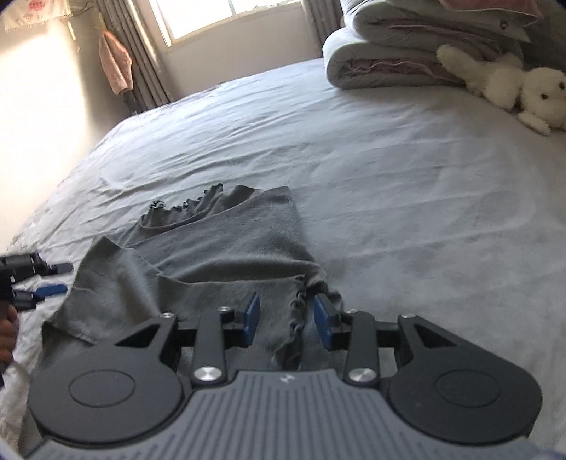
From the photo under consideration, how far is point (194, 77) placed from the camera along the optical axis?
2.039 metres

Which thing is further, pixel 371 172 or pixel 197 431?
pixel 371 172

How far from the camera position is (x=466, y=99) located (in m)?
0.380

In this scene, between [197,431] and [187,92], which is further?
[187,92]

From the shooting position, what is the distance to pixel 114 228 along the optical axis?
0.378 metres

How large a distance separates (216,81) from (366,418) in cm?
257.3

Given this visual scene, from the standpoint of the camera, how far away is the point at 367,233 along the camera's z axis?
0.229 m

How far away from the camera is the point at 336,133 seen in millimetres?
392

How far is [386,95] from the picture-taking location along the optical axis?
0.477 m

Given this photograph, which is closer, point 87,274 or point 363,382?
point 363,382

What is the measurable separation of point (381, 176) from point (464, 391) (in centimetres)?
27.4

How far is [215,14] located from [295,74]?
1759 millimetres

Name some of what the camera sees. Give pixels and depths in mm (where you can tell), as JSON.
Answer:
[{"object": "bed", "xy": [406, 184], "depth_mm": 264}, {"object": "bright window", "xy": [226, 13]}, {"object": "pink cloth", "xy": [115, 63], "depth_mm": 1599}, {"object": "grey garment", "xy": [212, 255], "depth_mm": 254}, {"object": "white plush toy", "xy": [512, 86]}, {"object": "white sheet", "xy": [365, 153], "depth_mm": 327}]

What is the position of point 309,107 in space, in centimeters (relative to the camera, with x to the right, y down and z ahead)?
(5.3, -28.1, 52.7)

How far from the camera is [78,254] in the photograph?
0.363 metres

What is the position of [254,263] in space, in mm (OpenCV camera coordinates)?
(-26, 24, 220)

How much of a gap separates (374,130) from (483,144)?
0.569 feet

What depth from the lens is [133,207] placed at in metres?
0.411
